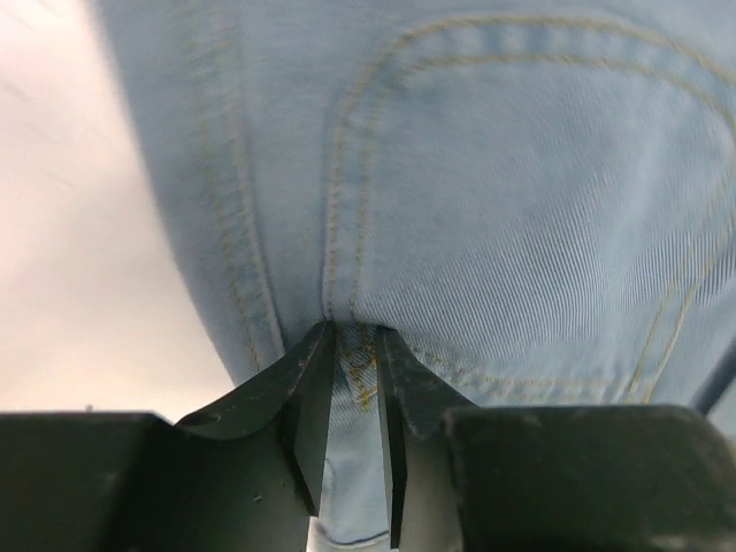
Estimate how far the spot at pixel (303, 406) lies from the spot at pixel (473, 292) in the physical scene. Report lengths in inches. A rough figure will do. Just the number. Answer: 3
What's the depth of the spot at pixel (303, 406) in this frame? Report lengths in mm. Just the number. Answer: 82
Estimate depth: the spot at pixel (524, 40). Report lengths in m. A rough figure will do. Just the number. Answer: 0.11
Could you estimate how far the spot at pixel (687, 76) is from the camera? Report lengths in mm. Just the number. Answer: 118
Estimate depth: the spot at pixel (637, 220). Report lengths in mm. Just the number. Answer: 135
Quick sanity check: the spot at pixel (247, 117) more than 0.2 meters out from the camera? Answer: no
